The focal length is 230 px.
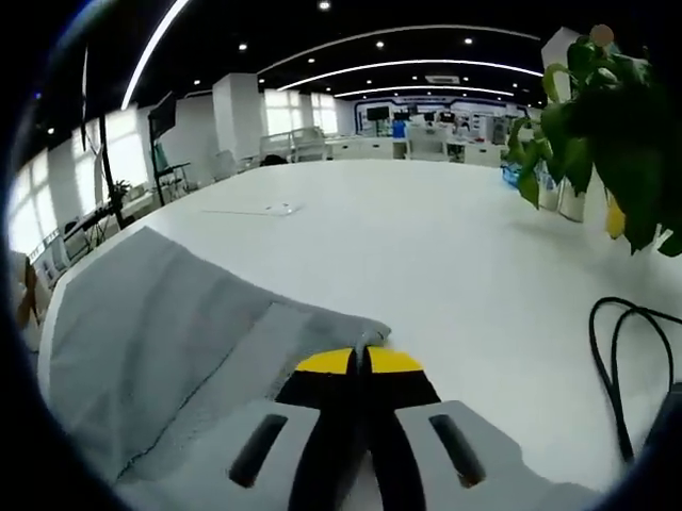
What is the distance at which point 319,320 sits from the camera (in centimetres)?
14.1

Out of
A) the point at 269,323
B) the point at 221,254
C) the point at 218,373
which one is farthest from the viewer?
the point at 221,254

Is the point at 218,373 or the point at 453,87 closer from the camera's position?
the point at 218,373

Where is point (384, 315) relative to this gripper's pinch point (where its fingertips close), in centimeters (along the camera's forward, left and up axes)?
(2.5, -1.0, 0.8)

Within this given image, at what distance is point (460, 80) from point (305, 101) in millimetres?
4450

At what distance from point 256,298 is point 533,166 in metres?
0.35

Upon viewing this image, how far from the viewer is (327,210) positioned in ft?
1.16

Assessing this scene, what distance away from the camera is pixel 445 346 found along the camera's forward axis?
122 mm

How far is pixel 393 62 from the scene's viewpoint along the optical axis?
12.168 ft

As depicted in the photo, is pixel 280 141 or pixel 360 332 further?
pixel 280 141

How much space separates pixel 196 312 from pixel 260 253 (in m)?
0.11

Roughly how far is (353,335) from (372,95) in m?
7.13

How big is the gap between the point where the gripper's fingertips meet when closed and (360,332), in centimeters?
0.8

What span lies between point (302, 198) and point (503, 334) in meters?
0.41

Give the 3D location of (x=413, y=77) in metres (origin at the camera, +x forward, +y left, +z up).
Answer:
(4.684, -1.653, 4.643)

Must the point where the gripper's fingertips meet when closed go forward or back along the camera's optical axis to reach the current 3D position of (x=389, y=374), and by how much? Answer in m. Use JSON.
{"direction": "back", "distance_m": 0.047}

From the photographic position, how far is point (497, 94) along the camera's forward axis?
4.37m

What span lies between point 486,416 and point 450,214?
274 mm

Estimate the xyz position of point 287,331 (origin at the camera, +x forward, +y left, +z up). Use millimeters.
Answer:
(137, 43, -55)

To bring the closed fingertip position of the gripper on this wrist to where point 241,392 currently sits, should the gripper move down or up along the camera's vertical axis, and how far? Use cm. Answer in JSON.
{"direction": "down", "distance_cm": 2.9}

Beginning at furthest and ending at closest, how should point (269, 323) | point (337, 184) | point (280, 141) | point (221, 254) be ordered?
point (280, 141) > point (337, 184) > point (221, 254) > point (269, 323)

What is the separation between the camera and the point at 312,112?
5701mm

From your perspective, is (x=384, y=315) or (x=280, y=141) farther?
(x=280, y=141)

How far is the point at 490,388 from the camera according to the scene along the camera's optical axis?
0.09 metres

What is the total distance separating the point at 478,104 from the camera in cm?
477.4

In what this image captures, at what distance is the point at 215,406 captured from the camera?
89 millimetres

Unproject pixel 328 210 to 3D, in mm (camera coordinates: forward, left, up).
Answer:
(354, 39, 60)
